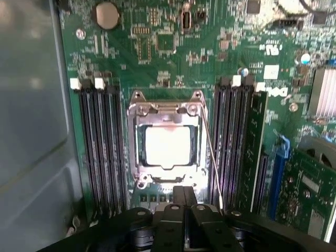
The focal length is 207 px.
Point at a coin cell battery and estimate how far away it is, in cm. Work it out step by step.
Position in the image: (106, 14)
Opposite edges: (95, 21), (117, 10)
Apparent size = √((117 − 95)² + (21 − 10)²) = 25 px
Physical size ≈ 2.0 cm
Depth = focal length × physical size ÷ apparent size = 207 × 2.0 ÷ 25 = 16.6 cm
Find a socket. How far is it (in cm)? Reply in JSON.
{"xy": [137, 113], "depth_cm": 19.1}
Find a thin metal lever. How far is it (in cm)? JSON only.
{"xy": [213, 158], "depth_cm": 20.4}
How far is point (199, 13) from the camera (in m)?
0.166
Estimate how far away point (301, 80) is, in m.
0.189
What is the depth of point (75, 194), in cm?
21.5
